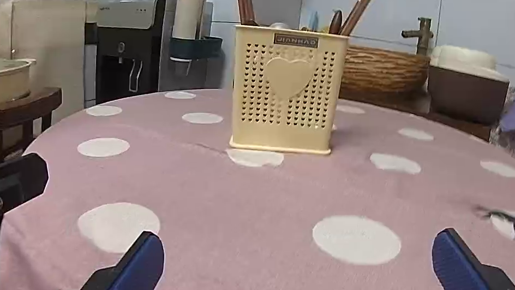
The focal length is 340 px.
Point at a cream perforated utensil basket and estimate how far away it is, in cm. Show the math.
Position in the image: (286, 74)
Endpoints: (234, 86), (337, 95)
Span in the image = √((337 − 234)² + (95 − 86)²) = 103 px
True span ≈ 12.9 cm
Distance from the camera = focal length × true span / span in the image = 340 × 12.9 / 103 = 42.6 cm
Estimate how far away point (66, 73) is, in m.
0.942
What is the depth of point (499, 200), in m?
0.346
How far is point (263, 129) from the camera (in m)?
0.424
